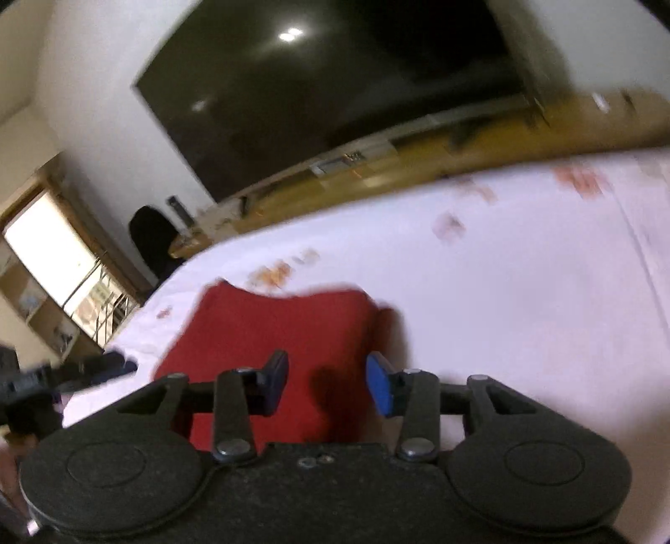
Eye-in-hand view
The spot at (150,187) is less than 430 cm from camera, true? Yes
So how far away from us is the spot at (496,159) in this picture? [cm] Around 54.7 cm
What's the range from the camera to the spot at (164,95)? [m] Around 0.908 m
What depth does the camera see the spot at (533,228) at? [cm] Around 24.8 cm
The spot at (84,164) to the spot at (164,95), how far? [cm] Around 169.4 cm
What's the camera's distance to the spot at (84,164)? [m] Around 1.851 m
